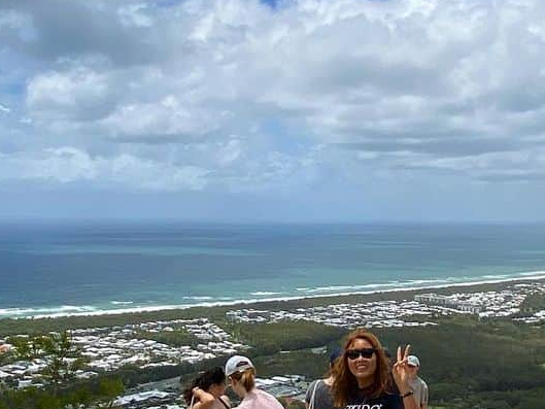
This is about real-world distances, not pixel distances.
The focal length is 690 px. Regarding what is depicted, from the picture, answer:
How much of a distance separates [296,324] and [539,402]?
24.5 m

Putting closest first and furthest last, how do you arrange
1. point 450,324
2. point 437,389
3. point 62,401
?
point 62,401 < point 437,389 < point 450,324

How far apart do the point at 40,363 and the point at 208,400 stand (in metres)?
1.35

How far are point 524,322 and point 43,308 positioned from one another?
46095 mm

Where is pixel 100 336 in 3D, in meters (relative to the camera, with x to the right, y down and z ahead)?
(-12.22, 9.61, 50.65)

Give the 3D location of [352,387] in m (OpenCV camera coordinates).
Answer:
(0.47, 1.09, 3.97)

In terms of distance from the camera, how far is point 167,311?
64423 millimetres

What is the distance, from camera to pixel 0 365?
4.97 meters

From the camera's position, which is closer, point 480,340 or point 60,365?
point 60,365

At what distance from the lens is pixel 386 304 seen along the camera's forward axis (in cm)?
7186

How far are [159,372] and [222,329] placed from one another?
17117 mm

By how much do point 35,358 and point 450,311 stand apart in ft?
223

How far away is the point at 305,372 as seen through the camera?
40.8 m

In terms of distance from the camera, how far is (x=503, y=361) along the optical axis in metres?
49.7

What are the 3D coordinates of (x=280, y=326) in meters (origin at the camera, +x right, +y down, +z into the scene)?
(0.74, 10.26, 57.34)

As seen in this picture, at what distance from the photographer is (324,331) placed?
2169 inches

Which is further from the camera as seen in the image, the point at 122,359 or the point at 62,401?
the point at 122,359

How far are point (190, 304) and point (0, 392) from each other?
6723cm

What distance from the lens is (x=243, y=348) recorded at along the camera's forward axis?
48588 mm

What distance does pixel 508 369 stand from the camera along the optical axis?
47118mm

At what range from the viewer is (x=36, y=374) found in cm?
514

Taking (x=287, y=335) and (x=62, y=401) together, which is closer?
(x=62, y=401)

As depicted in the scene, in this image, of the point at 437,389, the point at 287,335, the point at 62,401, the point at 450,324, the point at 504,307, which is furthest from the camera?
the point at 504,307
